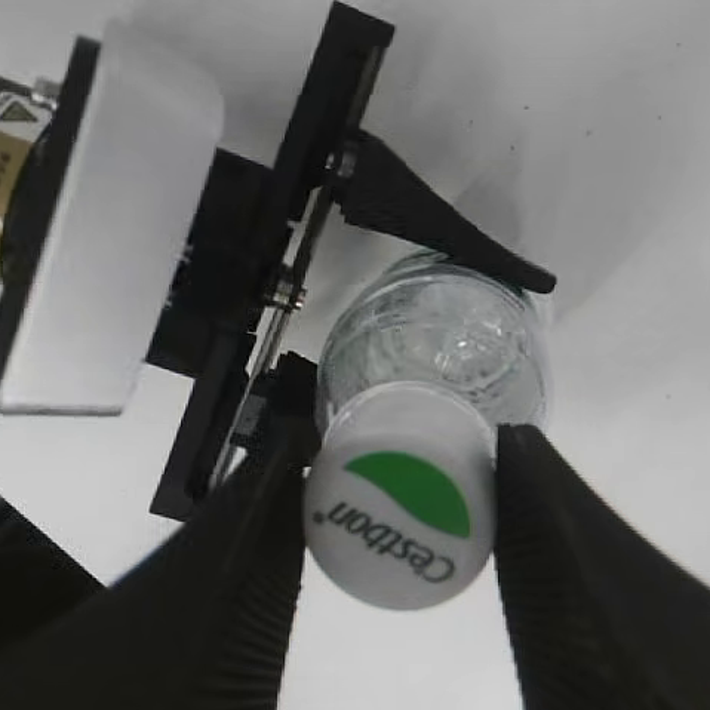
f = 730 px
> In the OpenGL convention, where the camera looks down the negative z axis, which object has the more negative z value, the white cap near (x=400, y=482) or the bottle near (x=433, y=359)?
the bottle
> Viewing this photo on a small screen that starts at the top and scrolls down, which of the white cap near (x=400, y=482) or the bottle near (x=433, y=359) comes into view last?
the white cap
